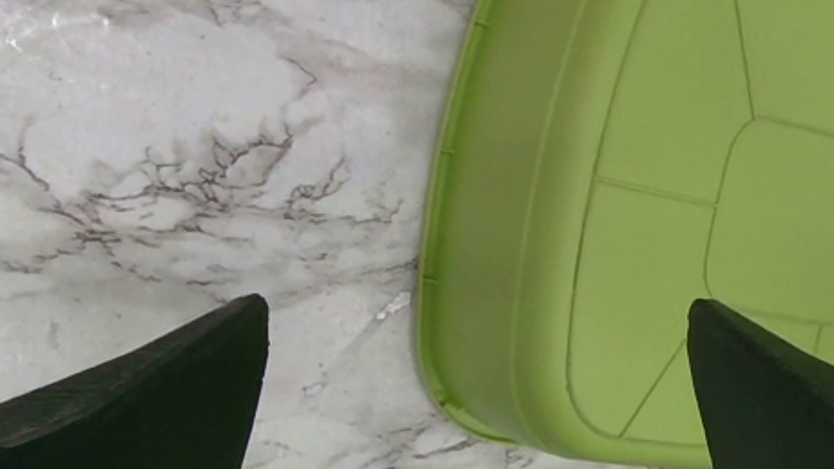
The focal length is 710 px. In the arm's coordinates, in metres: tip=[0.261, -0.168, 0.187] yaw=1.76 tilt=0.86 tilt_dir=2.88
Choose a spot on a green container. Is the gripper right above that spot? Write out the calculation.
Green container: pixel (697, 111)
Spot straight below the gripper: (307, 223)
Offset right in the picture ≈ 0.141 m
Offset up in the picture ≈ 0.047 m
Picture right, in the arm's axes = (cos(yaw), sin(yaw)) = (cos(1.76), sin(1.76)) = (-0.188, 0.982)
Picture up, in the arm's axes = (-sin(yaw), cos(yaw)) = (-0.982, -0.188)
Move = offset right · picture right + offset up · picture up = 0.141 · (-0.188, 0.982) + 0.047 · (-0.982, -0.188) = (-0.073, 0.130) m
New position = tip + move = (0.261, -0.168) + (-0.073, 0.130) = (0.188, -0.038) m
Length of the move = √((-0.073)² + 0.130²) = 0.149 m
Lined up (within 0.02 m)? 0.149 ≥ 0.02, so no
